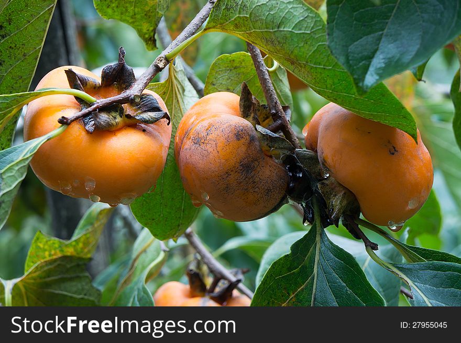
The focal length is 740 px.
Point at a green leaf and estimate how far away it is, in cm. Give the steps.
Location: (168, 188)
Edge pixels: (162, 238), (178, 58)
Apparent size = sqrt((178 - 162)^2 + (238 - 58)^2) = 181 px
Physical size ≈ 10.6 cm
Depth = focal length * physical size / apparent size = 740 * 10.6 / 181 = 43.3 cm
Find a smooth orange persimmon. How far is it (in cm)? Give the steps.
Location: (95, 150)
Edge pixels: (26, 114), (157, 178)
Apparent size = sqrt((157 - 26)^2 + (178 - 114)^2) = 146 px
Physical size ≈ 6.6 cm
Depth = focal length * physical size / apparent size = 740 * 6.6 / 146 = 33.5 cm
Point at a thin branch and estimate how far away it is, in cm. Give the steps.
Location: (272, 96)
Edge pixels: (247, 42), (297, 148)
Apparent size = sqrt((297 - 247)^2 + (148 - 42)^2) = 117 px
Physical size ≈ 6.0 cm
Depth = focal length * physical size / apparent size = 740 * 6.0 / 117 = 37.9 cm
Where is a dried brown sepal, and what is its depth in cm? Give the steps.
Location: (338, 199)
Edge pixels: (322, 180), (357, 217)
Apparent size = sqrt((357 - 322)^2 + (217 - 180)^2) = 51 px
Physical size ≈ 2.4 cm
Depth = focal length * physical size / apparent size = 740 * 2.4 / 51 = 34.8 cm
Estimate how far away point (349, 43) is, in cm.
30.5
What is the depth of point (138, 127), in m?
0.346
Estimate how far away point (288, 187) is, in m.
0.366
